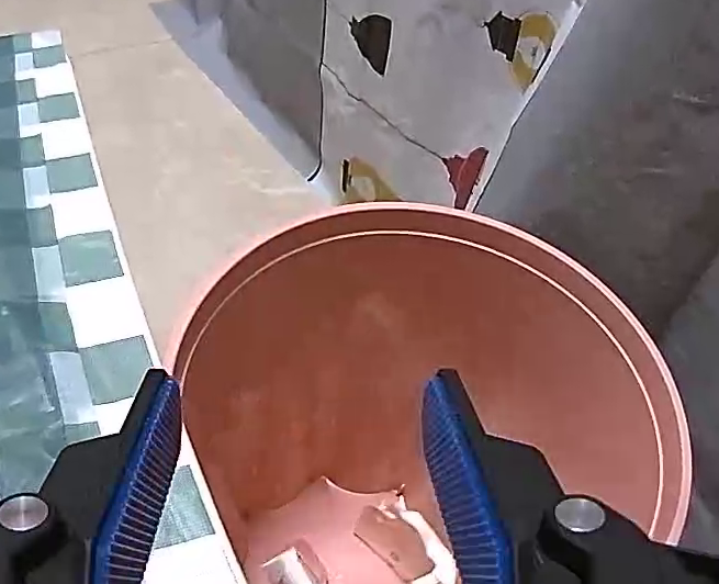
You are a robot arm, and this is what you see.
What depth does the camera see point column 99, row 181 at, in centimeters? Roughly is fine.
Close to 30 cm.

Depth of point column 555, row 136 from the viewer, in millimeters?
Around 369 mm.

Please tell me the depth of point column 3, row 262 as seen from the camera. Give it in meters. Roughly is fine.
I'd say 0.25 m.

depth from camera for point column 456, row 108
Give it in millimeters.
Around 537 mm.

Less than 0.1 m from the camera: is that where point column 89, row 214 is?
no

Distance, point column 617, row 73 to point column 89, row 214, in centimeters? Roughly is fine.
Around 27 cm.

